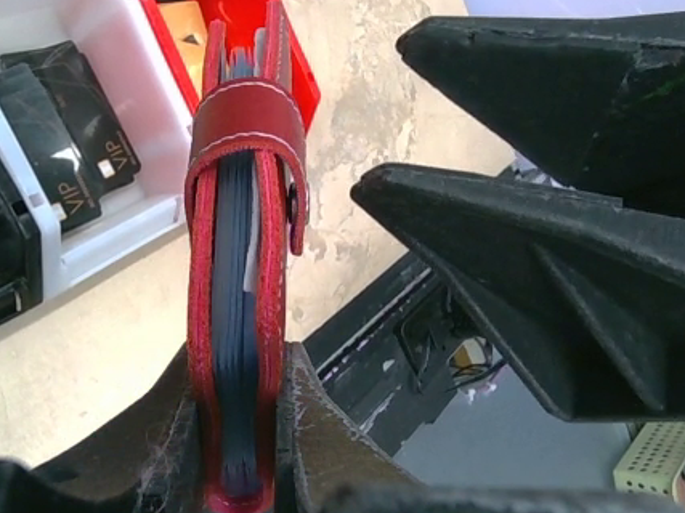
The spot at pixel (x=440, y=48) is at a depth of 147 mm.
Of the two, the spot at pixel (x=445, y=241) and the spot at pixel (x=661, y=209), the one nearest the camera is the spot at pixel (x=445, y=241).
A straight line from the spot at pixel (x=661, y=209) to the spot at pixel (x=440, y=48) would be 73 mm long.
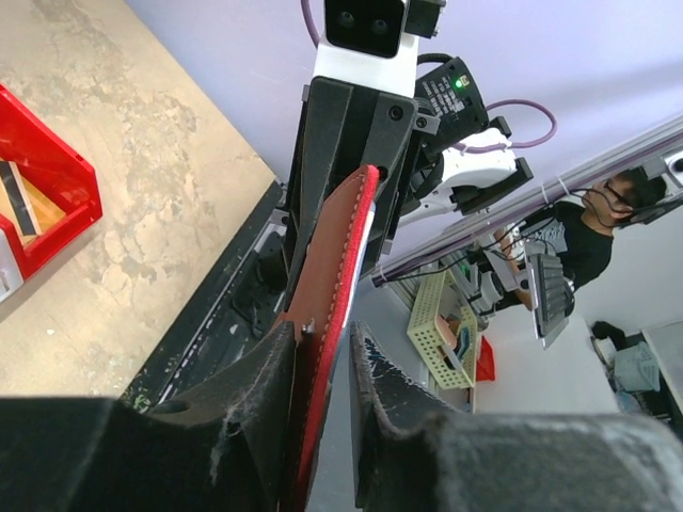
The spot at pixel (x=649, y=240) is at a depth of 2493 mm.
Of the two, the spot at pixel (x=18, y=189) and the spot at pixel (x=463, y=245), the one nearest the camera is the spot at pixel (x=18, y=189).
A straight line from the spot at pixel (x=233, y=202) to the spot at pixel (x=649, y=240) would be 2699 mm long.
